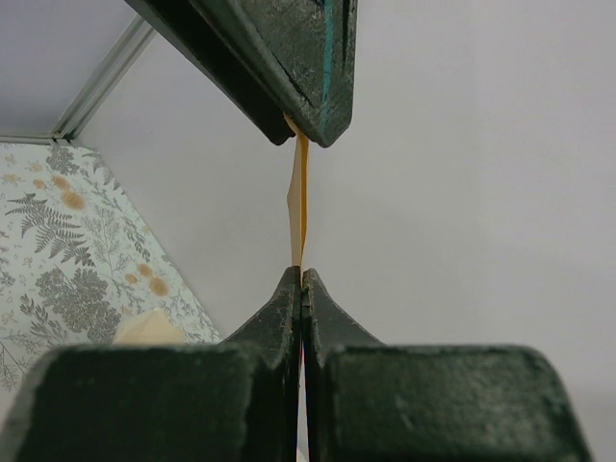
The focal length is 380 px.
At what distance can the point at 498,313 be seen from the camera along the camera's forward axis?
1.917ft

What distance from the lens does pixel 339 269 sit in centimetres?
66.0

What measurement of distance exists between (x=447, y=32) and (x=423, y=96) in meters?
0.094

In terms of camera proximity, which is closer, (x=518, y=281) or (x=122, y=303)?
(x=518, y=281)

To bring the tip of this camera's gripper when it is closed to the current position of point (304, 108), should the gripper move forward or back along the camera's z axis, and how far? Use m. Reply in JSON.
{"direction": "back", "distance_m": 0.046}

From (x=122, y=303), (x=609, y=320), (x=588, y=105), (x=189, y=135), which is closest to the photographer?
(x=588, y=105)

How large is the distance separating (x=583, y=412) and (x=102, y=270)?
795 mm

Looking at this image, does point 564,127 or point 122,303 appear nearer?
point 564,127

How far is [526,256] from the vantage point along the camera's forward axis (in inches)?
21.92

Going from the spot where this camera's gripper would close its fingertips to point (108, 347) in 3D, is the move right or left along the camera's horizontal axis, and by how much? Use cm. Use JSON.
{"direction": "left", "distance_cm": 1.6}

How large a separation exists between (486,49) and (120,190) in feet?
2.336

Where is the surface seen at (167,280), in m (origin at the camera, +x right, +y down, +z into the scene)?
(-0.270, 0.094, 0.734)

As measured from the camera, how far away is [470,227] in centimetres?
57.7

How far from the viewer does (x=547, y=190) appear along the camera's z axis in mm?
534

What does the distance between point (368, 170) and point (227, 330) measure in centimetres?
42.2

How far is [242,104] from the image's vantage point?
13.0cm

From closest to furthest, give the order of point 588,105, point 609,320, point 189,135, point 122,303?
point 588,105 < point 609,320 < point 122,303 < point 189,135

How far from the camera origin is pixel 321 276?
67.3 cm

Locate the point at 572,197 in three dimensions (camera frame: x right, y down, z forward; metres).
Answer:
(0.374, -0.049, 0.525)

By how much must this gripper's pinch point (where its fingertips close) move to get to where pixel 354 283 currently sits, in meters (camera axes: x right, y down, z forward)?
(0.086, 0.071, 0.505)

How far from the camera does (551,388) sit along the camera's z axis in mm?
31

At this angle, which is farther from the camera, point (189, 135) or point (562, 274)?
point (189, 135)

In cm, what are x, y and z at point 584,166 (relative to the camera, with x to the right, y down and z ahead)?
(38.3, -9.0, 51.4)

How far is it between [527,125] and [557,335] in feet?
1.031

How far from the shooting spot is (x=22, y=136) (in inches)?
26.97

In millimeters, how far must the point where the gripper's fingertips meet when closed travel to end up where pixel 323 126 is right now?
63

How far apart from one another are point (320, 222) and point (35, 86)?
1.827ft
